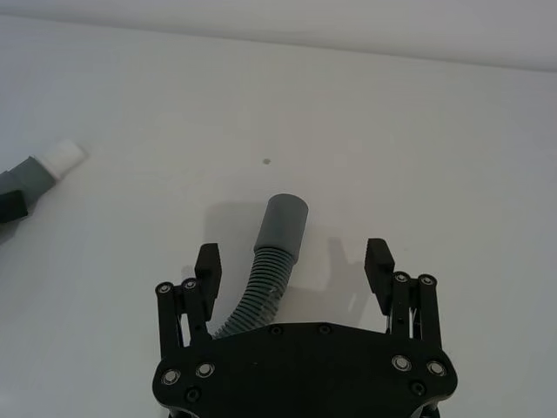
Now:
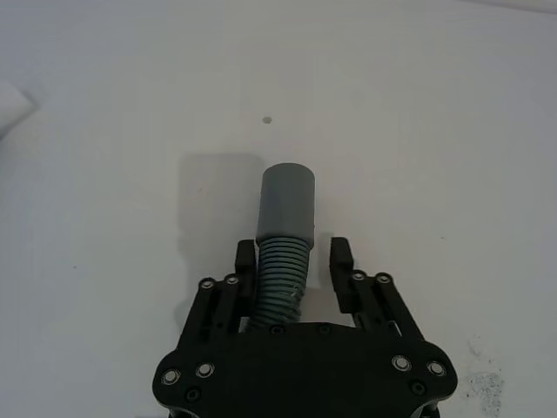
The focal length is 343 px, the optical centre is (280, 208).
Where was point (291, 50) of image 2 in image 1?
[287, 106]
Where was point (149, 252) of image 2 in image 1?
[173, 266]
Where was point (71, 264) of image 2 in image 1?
[113, 275]
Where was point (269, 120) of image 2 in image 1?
[268, 161]
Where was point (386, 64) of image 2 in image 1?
[364, 114]
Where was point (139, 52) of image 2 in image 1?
[166, 111]
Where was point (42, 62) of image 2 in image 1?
[92, 121]
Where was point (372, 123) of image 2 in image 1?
[352, 161]
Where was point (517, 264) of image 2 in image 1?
[473, 272]
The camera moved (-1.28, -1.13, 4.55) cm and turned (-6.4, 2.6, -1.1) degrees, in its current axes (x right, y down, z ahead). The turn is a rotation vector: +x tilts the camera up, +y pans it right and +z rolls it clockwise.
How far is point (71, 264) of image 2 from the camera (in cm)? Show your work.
In image 1: (113, 275)
Lens distortion: small
Without the rotation = (113, 275) rotated by (6.4, -2.6, 1.1) degrees = (95, 234)
Disparity in y = 234 - 264 = -30 px
Pixels from centre = 234 - 208 = 26 px
Depth = (focal length * move down - pixels from centre * move ahead) / disparity = (343 * (-1.13) - 26 * 4.55) / (-30) = (-387.59 - 118.3) / (-30) = -505.89 / (-30) = 16.9 cm
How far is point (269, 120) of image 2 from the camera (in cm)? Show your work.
In image 1: (268, 161)
Lens distortion: small
Without the rotation = (268, 161) rotated by (6.4, -2.6, 1.1) degrees = (253, 121)
Disparity in x = 253 - 269 = -16 px
Pixels from centre = 253 - 280 = -27 px
Depth = (focal length * move right - pixels from centre * move ahead) / disparity = (343 * (-1.28) - (-27) * 4.55) / (-16) = (-439.04 - (-122.85)) / (-16) = -316.19 / (-16) = 19.8 cm
